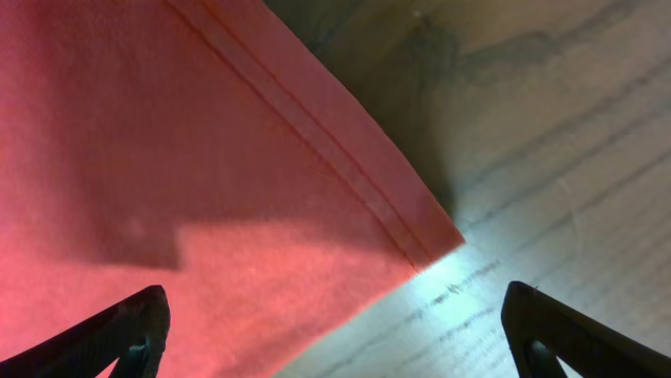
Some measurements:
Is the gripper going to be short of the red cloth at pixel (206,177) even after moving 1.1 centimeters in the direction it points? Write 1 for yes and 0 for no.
1
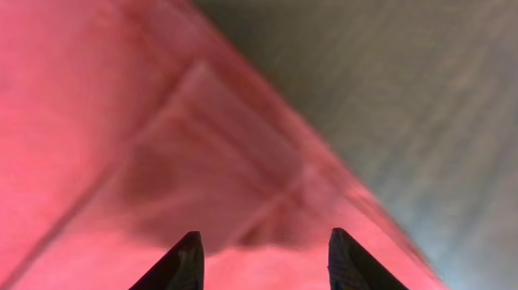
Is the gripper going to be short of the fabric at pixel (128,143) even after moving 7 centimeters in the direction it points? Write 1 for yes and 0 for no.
0
